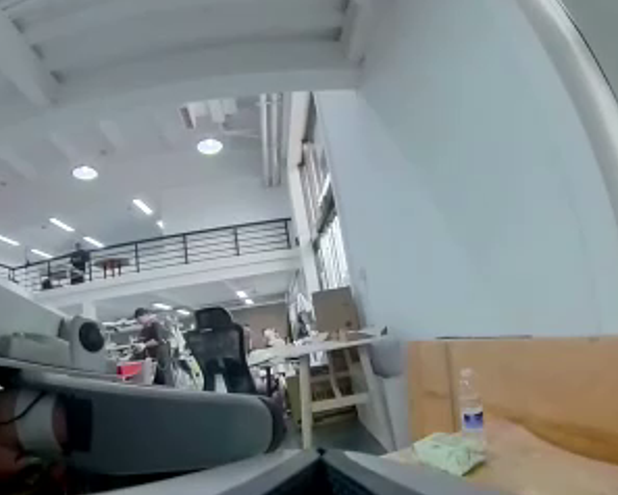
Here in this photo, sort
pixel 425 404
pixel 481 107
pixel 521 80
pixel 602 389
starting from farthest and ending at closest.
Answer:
1. pixel 425 404
2. pixel 481 107
3. pixel 521 80
4. pixel 602 389

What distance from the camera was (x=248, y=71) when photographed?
76.29 inches

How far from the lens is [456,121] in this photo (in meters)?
1.14

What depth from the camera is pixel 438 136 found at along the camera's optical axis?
4.231 feet

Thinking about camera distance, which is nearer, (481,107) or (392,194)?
(481,107)

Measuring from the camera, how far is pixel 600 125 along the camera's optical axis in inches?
24.08

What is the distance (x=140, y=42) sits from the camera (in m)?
1.76

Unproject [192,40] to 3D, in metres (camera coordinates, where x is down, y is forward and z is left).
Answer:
(-1.351, 1.861, 0.752)

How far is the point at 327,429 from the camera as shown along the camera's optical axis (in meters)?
2.47

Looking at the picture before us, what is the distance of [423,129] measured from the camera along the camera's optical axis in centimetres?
140.7

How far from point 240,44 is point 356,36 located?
29.89 inches

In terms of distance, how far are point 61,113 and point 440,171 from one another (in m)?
2.30

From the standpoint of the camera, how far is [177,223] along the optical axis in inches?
216.98

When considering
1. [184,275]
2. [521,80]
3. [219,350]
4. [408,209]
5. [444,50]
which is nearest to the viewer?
[521,80]

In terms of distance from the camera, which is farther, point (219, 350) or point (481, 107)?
point (219, 350)

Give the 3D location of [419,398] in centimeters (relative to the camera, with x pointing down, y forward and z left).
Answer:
(79.8, 149.0, -59.1)

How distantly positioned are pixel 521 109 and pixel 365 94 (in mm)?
1481

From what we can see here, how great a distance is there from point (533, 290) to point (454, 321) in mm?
508

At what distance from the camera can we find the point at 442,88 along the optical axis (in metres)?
1.19

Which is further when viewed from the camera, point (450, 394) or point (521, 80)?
point (450, 394)

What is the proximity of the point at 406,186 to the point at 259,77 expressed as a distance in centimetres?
117.9

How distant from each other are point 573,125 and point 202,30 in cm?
206.1

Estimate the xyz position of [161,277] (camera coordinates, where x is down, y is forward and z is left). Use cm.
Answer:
(49.9, 554.4, 272.4)
